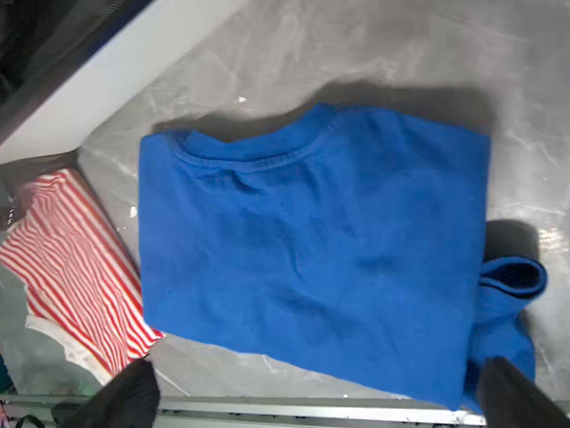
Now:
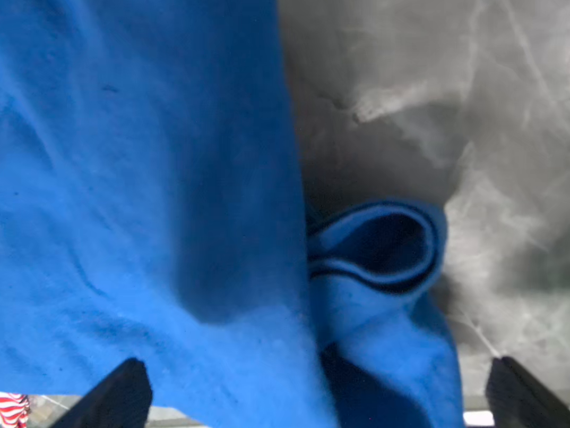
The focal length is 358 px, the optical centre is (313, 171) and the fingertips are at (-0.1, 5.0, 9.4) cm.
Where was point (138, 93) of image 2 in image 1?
[421, 180]
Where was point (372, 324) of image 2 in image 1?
[493, 322]
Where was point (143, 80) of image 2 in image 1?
[427, 176]
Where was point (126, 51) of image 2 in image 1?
[424, 164]
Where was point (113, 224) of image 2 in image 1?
[361, 233]
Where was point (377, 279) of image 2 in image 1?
[510, 290]
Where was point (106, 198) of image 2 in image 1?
[365, 219]
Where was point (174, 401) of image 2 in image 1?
[323, 361]
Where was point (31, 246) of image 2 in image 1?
[262, 236]
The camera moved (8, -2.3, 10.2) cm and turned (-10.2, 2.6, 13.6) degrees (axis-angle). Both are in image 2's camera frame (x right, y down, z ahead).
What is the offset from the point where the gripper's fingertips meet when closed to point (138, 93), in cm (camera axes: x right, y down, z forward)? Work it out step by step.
In image 1: (421, 180)
Lens distortion: small
Without the rotation = (421, 180) rotated by (10.2, -2.6, -13.6) degrees = (397, 93)
Parallax in x = 397 − 138 = 259 px
Pixels from centre = 397 − 313 = 84 px
Depth = (focal length × move right − pixels from centre × move ahead) ÷ parallax = (358 × 8 − 84 × 10.2) ÷ 259 = (2864 − 856.8) ÷ 259 = 2007.2 ÷ 259 = 7.7 cm
Right of the camera = (x − centre x) × depth ÷ focal length = (138 − 313) × 7.7 ÷ 358 = -3.8 cm
Down from the camera = (y − centre y) × depth ÷ focal length = (93 − 171) × 7.7 ÷ 358 = -1.7 cm
From the fingertips = (right, down, depth) − fingertips = (-3.8, -1.7, 7.7) − (-0.1, 5.0, 9.4) = (-3.7, -6.7, -1.7) cm
Between the fingers? no
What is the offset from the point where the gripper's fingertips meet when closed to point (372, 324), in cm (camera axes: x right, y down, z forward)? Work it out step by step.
In image 1: (493, 322)
Lens distortion: small
Without the rotation = (493, 322) rotated by (10.2, -2.6, -13.6) degrees = (487, 209)
Parallax in x = 487 − 372 = 115 px
Pixels from centre = 487 − 313 = 174 px
Depth = (focal length × move right − pixels from centre × move ahead) ÷ parallax = (358 × 8 − 174 × 10.2) ÷ 115 = (2864 − 1774.8) ÷ 115 = 1089.2 ÷ 115 = 9.5 cm
Right of the camera ≈ 1.5 cm
Down from the camera ≈ 3.8 cm
From the fingertips = (right, down, depth) − fingertips = (1.5, 3.8, 9.5) − (-0.1, 5.0, 9.4) = (1.6, -1.2, 0.1) cm
Between the fingers? maybe
